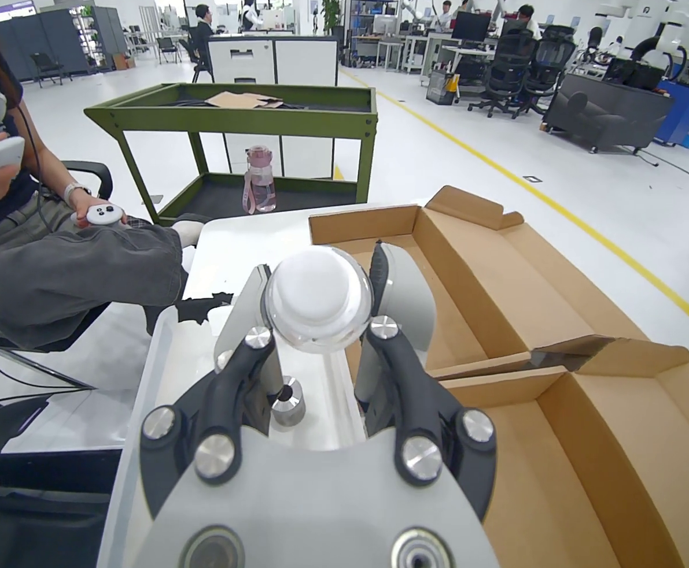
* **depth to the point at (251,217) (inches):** 24
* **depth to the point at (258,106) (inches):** 29
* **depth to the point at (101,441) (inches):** 19
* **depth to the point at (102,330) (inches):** 40
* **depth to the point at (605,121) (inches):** 93
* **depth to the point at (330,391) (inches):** 14
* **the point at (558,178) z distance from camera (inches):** 84
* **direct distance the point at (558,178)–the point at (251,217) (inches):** 101
